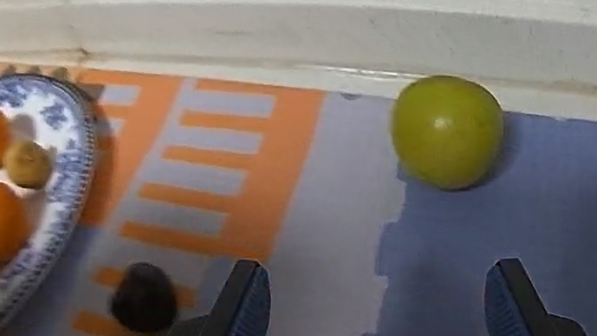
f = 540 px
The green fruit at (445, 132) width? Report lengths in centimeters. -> approx. 4.8 cm
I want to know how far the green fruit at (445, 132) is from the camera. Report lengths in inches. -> approx. 8.3 in
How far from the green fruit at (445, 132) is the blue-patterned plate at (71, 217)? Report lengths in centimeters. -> approx. 17.5 cm
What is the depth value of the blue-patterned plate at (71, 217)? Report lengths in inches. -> approx. 8.6 in
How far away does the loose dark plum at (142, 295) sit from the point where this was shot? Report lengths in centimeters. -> approx. 18.2 cm
